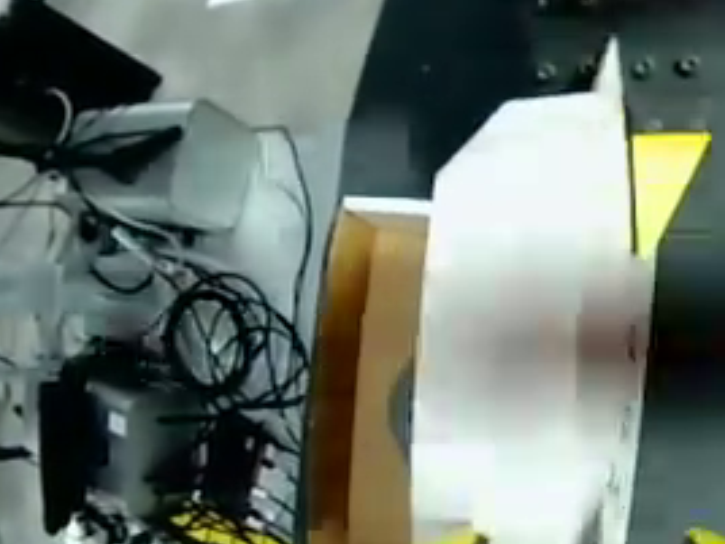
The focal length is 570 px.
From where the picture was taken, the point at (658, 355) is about twenty-four centimetres away.
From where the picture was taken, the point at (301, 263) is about one hundred ten centimetres away.
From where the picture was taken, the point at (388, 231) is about twenty-nine centimetres away.
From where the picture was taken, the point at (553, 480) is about eleven centimetres away.
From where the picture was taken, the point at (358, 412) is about thirty centimetres away.
